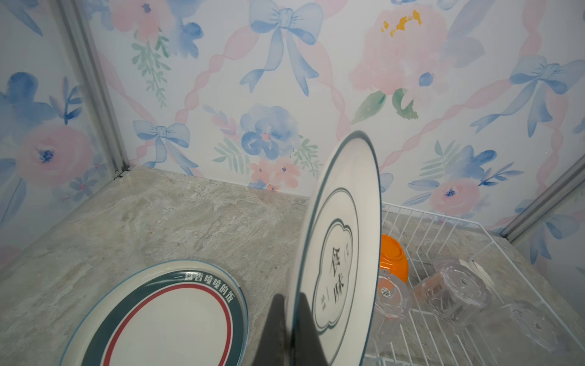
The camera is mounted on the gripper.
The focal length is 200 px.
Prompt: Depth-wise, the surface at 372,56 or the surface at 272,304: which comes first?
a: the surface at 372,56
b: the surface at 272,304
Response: b

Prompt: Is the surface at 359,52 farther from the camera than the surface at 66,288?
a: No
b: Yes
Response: b

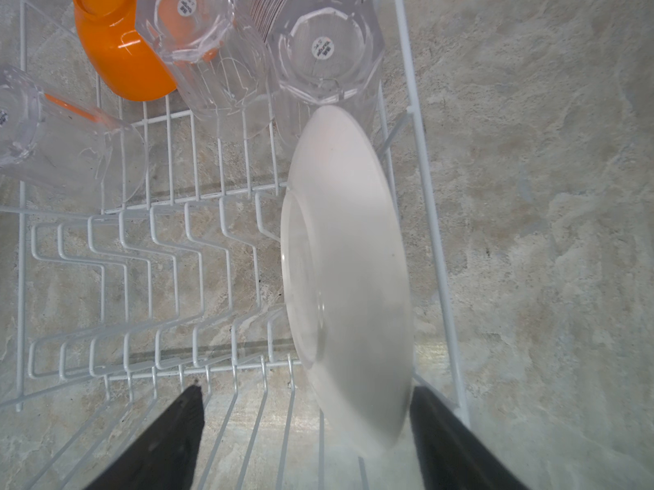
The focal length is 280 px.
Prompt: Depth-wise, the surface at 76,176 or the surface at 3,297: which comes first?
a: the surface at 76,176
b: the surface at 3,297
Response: a

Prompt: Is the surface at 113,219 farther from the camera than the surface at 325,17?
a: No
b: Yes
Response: b

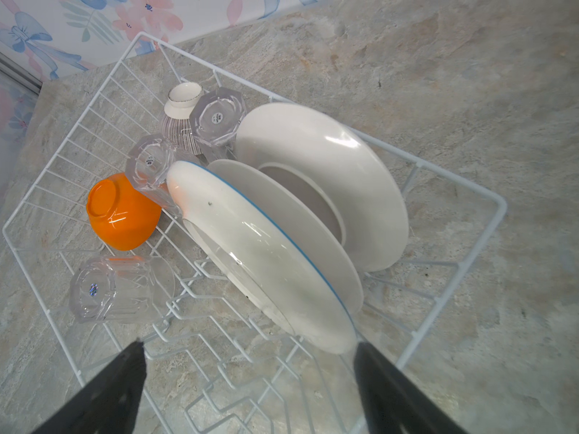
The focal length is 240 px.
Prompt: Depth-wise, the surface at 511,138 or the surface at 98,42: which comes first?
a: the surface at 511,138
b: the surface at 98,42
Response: a

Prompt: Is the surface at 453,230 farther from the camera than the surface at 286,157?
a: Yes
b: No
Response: a

